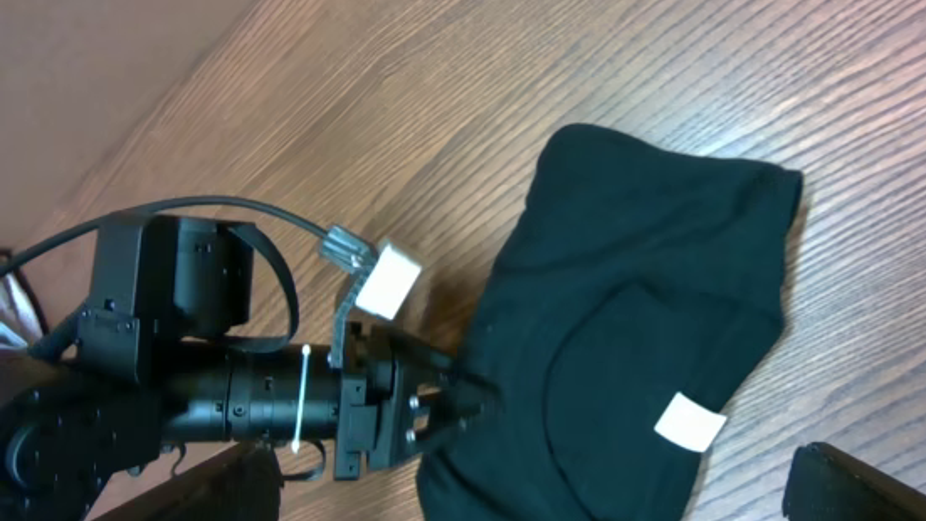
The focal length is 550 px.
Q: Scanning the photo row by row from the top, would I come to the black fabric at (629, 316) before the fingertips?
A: yes
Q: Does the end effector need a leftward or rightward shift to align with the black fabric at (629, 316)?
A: right
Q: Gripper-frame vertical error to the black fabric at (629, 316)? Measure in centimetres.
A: 9.9 down
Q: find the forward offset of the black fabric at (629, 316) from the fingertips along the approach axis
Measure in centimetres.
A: 23.1
